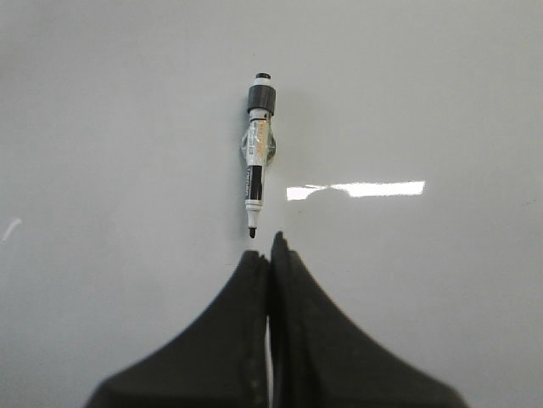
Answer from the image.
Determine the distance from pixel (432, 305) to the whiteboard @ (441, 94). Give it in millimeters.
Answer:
183 millimeters
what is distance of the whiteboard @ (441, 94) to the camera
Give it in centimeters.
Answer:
37.2 centimeters
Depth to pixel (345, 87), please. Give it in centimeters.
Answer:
37.4 centimeters
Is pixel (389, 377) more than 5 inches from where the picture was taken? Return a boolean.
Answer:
false
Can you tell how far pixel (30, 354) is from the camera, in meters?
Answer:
0.349 meters
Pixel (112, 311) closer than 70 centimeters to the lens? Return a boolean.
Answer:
true
